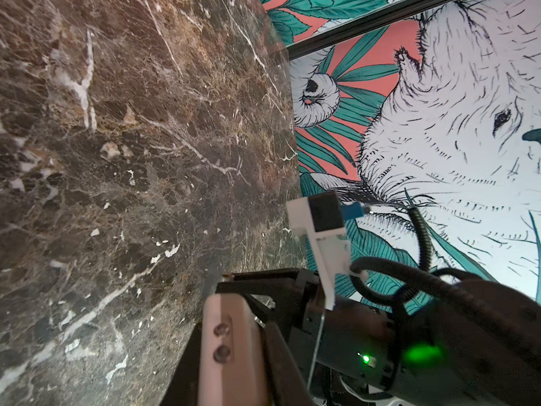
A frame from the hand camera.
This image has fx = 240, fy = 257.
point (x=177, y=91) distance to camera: 250 millimetres
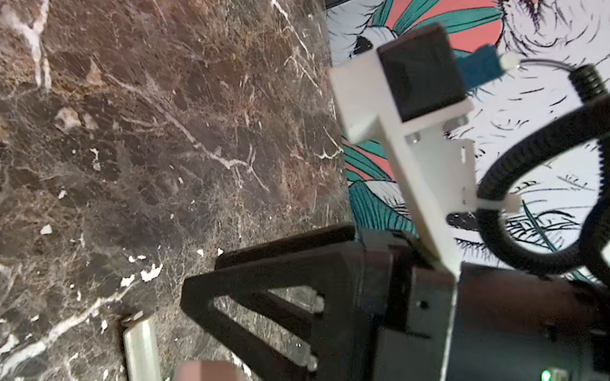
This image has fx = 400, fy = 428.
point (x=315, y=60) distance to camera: 688 millimetres
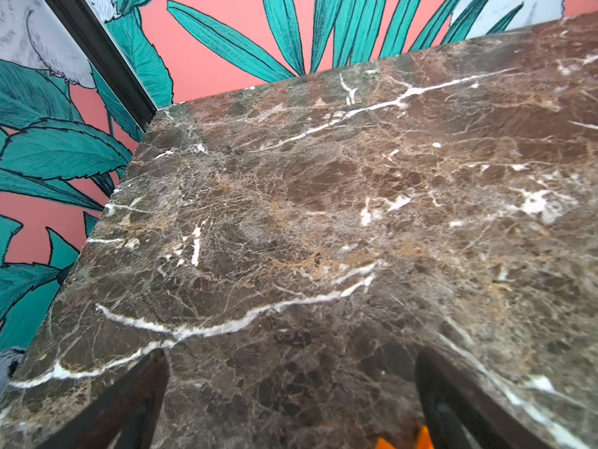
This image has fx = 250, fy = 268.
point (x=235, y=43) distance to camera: 352 millimetres
